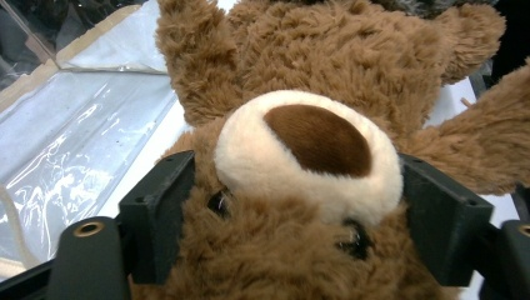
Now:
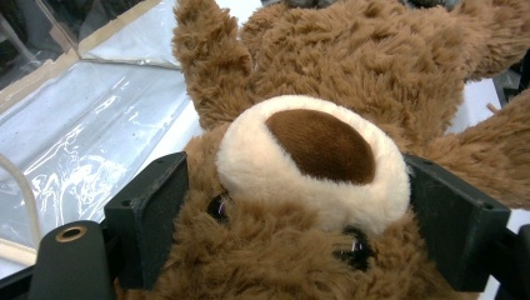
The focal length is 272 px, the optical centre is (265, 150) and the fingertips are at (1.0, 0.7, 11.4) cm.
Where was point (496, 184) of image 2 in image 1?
[472, 172]
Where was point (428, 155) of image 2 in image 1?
[411, 147]
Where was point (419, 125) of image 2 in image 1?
[403, 118]
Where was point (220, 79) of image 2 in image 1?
[208, 72]
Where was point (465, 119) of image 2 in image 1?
[441, 113]
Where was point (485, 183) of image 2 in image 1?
[463, 171]
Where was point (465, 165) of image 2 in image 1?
[445, 155]
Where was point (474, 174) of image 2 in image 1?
[453, 163]
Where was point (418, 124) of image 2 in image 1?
[402, 117]
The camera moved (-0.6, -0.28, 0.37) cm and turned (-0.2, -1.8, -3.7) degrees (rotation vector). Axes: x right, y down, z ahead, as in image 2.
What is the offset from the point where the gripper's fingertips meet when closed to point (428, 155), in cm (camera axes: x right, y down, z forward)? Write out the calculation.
In image 1: (411, 147)
Lens distortion: small
With the camera's turn undone = (411, 147) rotated by (0.2, 1.8, 3.7) degrees = (422, 156)
Shift in x = 422 - 428 = -6 px, too small to triangulate
Depth by eye ≈ 12.2 cm
Right of the camera = (x - centre x) · depth / focal length = (428 - 265) · 12.2 / 272 = 7.3 cm
Down from the camera = (y - centre y) · depth / focal length = (155 - 150) · 12.2 / 272 = 0.2 cm
Offset = (right, down, depth) - fingertips = (7.3, 0.2, 12.2) - (1.0, 0.7, 11.4) = (6.3, -0.5, 0.8) cm
Is that point where the fingertips would close? no
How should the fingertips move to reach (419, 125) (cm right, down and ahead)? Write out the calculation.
In image 1: (403, 118)
Lens distortion: small
With the camera's turn undone = (403, 118) rotated by (0.2, 1.8, 3.7) degrees = (416, 126)
Shift in x = 416 - 419 = -3 px, too small to triangulate
Depth by eye ≈ 13.4 cm
Right of the camera = (x - centre x) · depth / focal length = (419 - 265) · 13.4 / 272 = 7.6 cm
Down from the camera = (y - centre y) · depth / focal length = (125 - 150) · 13.4 / 272 = -1.2 cm
Offset = (right, down, depth) - fingertips = (7.6, -1.2, 13.4) - (1.0, 0.7, 11.4) = (6.6, -1.9, 2.0) cm
Is that point where the fingertips would close? no
